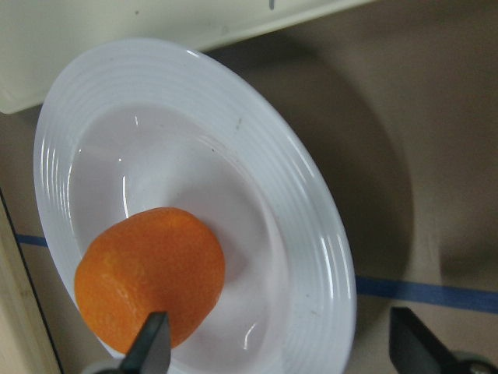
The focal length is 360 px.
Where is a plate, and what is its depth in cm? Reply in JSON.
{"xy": [149, 125], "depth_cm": 19.3}
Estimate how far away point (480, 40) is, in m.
0.122
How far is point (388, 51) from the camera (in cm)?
13.8
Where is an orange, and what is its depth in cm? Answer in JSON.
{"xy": [158, 261], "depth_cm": 17.1}
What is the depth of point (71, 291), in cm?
26.4
